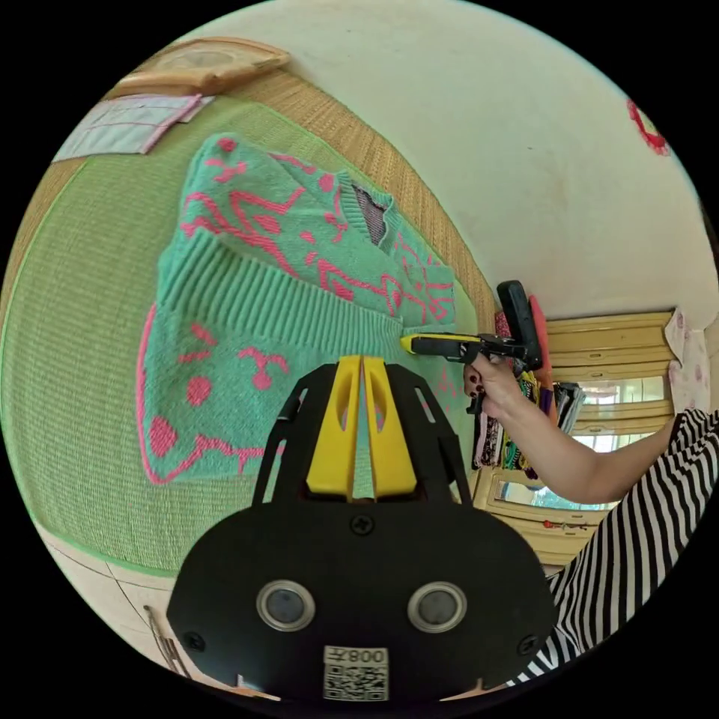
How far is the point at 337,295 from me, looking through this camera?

The depth is 263 millimetres.

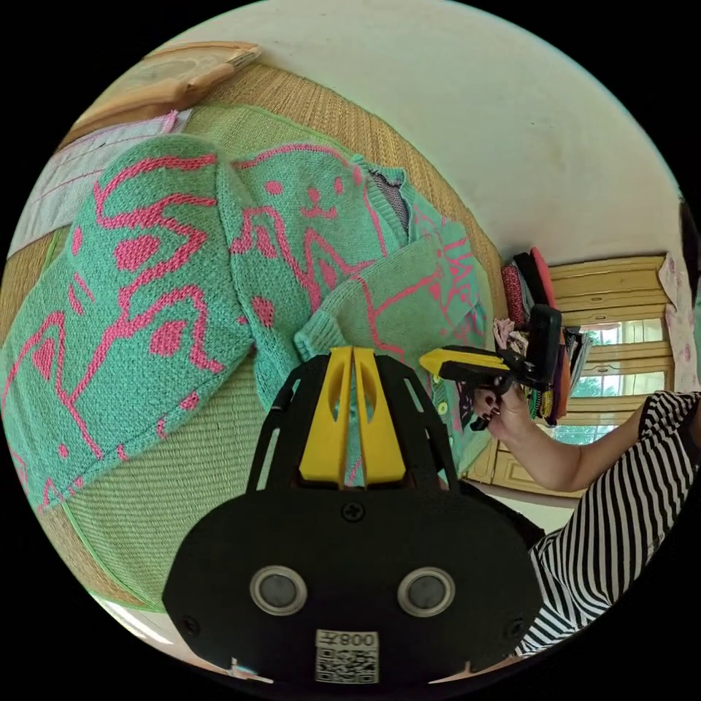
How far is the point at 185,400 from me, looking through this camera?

The depth is 125 millimetres.

